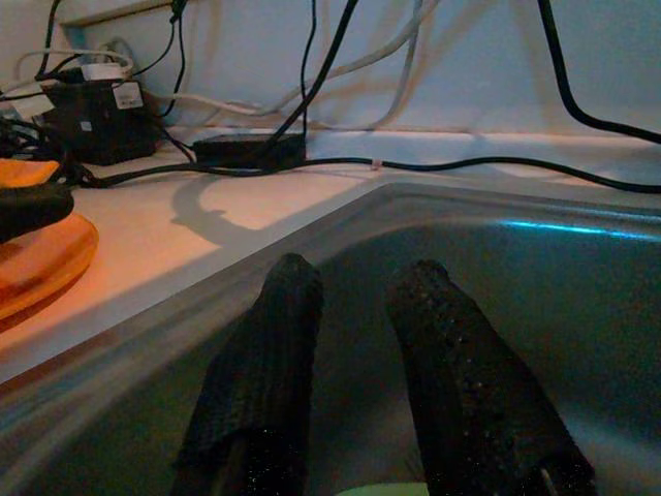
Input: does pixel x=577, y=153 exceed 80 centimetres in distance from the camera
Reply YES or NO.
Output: NO
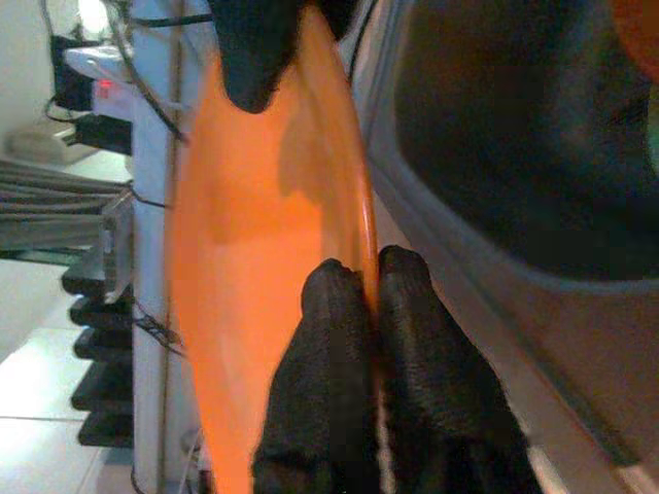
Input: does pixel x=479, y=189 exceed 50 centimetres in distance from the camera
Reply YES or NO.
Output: NO
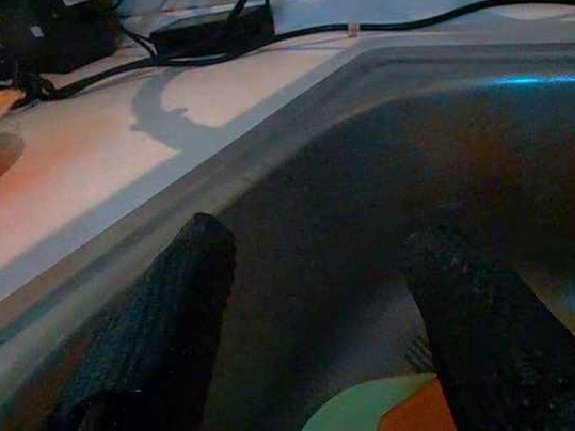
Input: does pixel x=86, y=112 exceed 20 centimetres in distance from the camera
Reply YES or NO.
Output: YES
